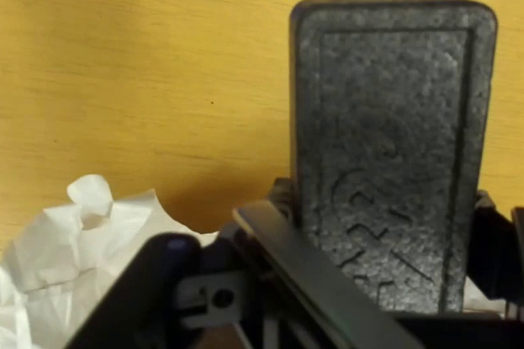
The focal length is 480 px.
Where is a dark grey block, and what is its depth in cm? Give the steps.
Location: (393, 55)
Endpoints: (292, 155), (481, 155)
Size in the image = 481 - 292 = 189 px
Real size ≈ 5.1 cm
Depth = focal length × real size / size in the image = 480 × 5.1 / 189 = 13.0 cm
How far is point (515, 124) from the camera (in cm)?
40.7
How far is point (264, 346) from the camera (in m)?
0.12
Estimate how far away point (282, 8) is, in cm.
34.2
